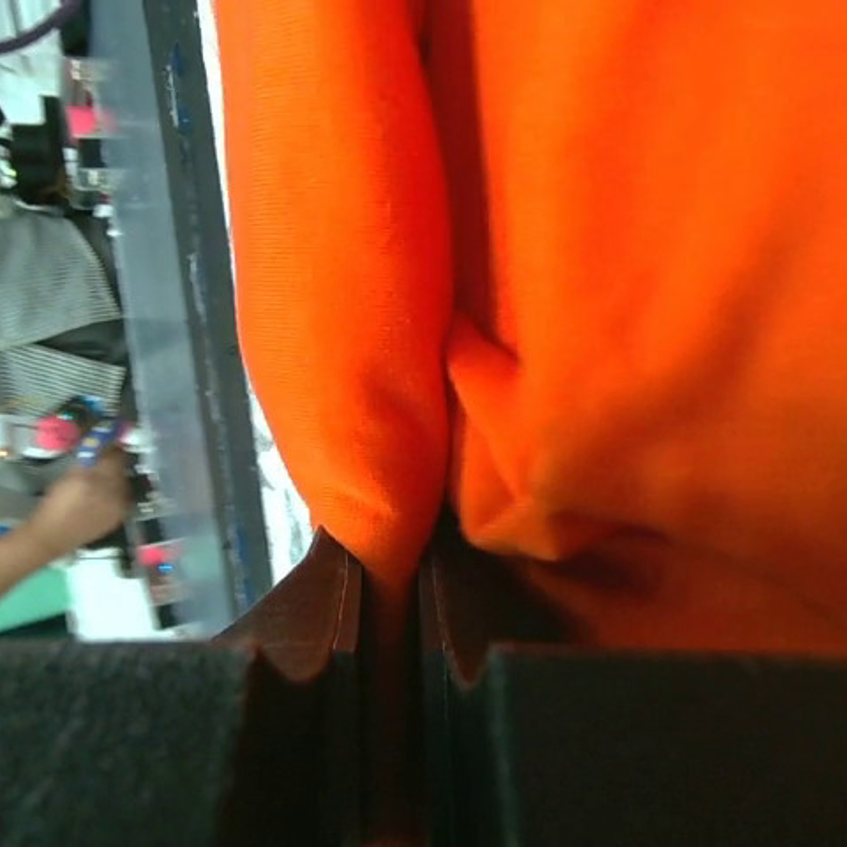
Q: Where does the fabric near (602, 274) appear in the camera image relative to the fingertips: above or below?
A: above
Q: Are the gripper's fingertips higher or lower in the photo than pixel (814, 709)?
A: higher
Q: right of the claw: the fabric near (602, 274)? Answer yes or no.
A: yes
